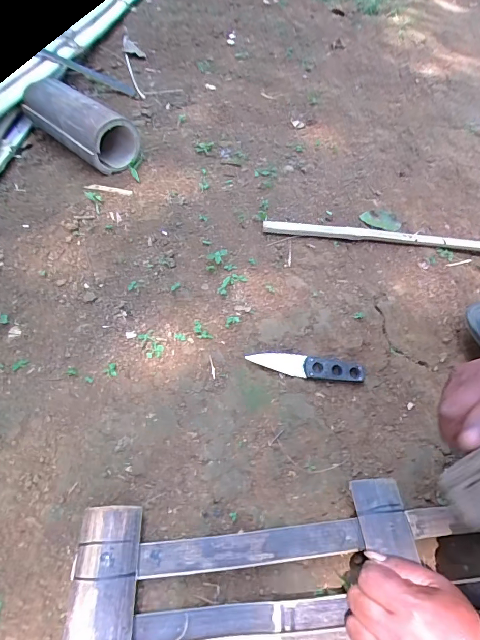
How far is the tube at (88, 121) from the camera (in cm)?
73.2
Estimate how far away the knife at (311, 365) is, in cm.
48.8
